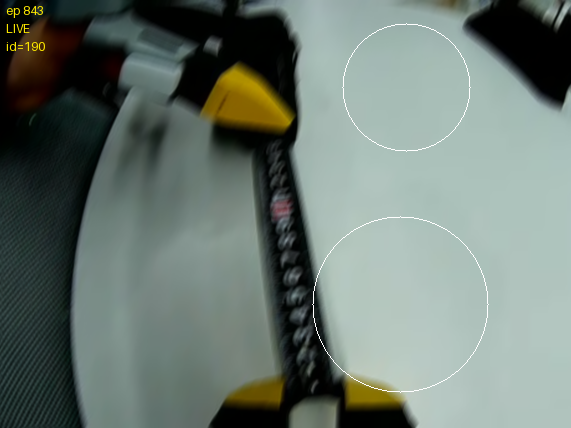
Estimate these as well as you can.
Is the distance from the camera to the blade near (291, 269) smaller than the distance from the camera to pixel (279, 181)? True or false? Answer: True.
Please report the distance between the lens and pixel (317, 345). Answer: 10.5 centimeters.
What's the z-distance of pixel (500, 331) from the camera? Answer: 10.9 centimeters.
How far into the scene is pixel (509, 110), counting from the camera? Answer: 19.1 centimeters.
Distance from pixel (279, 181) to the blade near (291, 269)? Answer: 5.4 centimeters.
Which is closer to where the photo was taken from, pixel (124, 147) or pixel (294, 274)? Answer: Pixel (294, 274).
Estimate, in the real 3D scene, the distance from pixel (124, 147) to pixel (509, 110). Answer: 39.8 centimeters.
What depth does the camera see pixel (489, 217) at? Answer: 14.4 centimeters.
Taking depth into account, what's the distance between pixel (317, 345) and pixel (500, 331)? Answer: 11.9 centimeters.
